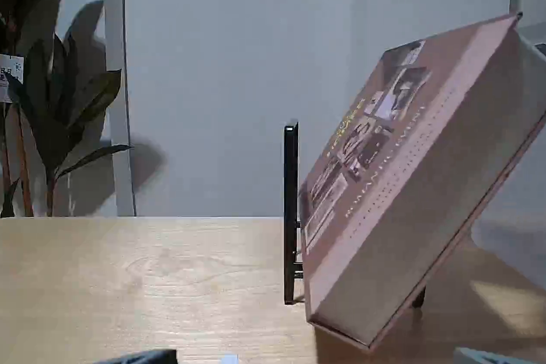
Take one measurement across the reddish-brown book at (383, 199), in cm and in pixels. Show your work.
Physical span: about 17.0 cm
Opposite edges: (305, 307), (516, 17)
Span in pixels = sqrt((516 - 305)^2 + (307 - 17)^2) = 359 px
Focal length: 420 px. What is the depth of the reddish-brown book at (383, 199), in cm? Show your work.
Depth = focal length * physical span / span in pixels = 420 * 17.0 / 359 = 19.9 cm
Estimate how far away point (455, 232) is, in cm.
20.0
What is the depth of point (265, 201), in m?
1.580
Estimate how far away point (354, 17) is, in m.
1.381
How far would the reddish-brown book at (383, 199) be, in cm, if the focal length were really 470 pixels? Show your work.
Depth = focal length * physical span / span in pixels = 470 * 17.0 / 359 = 22.3 cm
